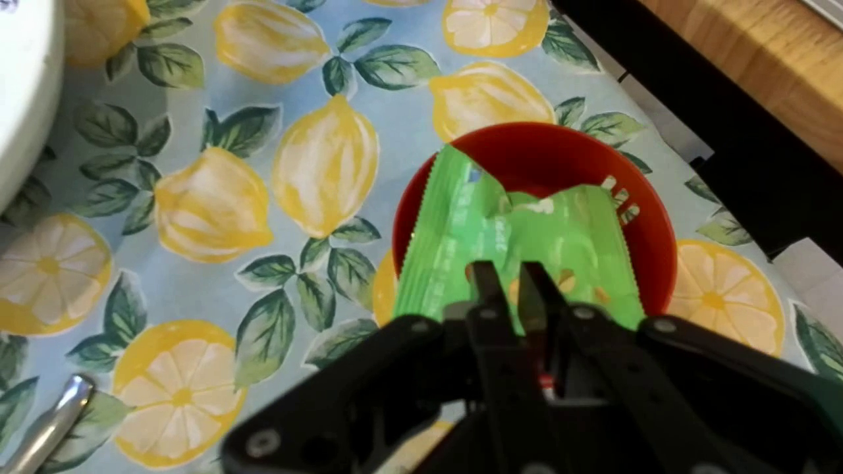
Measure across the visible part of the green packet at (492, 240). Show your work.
Actual size ≈ 9.0 cm
Opposite edges: (414, 228), (630, 262)
Size in pixels = sqrt((630 - 414)^2 + (262 - 228)^2) = 219 px
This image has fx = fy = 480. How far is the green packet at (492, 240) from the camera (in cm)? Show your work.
Distance = focal length * actual size / size in pixels = 480 * 9.0 / 219 = 19.7 cm
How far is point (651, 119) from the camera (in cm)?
32.1
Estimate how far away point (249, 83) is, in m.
0.329
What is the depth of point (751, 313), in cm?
26.3
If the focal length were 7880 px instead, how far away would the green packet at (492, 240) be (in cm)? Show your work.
Distance = focal length * actual size / size in pixels = 7880 * 9.0 / 219 = 323.8 cm
